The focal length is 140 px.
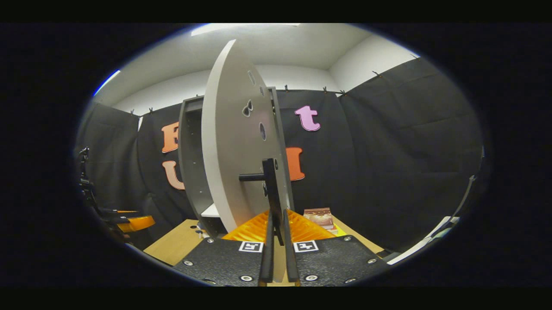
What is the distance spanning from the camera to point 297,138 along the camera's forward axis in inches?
42.68

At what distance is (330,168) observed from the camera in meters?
1.073

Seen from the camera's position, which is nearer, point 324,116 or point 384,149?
point 384,149

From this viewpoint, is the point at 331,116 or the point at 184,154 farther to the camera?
the point at 331,116

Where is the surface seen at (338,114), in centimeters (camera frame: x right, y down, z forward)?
(58.7, -47.7, 115.0)

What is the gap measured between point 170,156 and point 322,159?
130.9 cm

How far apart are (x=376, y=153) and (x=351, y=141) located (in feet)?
0.937

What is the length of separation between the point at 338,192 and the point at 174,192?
4.694ft

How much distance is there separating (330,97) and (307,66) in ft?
4.739

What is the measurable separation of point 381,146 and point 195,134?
1.260 meters

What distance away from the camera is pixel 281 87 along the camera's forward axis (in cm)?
180.2

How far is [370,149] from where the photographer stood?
0.946 metres

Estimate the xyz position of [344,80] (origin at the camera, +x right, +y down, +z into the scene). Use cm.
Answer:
(111.9, -145.0, 170.6)

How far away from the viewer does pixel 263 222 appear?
107mm

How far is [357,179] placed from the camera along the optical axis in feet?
3.510

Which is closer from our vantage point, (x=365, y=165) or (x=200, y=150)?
(x=200, y=150)

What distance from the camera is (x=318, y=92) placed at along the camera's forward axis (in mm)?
1182

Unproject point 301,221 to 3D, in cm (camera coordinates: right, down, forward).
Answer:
(2.1, 6.2, 10.5)

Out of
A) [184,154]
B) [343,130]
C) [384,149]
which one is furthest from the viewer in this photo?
[343,130]

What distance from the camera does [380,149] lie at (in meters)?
0.862

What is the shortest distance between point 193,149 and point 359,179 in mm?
1255

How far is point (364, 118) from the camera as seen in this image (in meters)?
0.978

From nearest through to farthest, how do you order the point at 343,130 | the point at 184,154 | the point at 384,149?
the point at 184,154, the point at 384,149, the point at 343,130
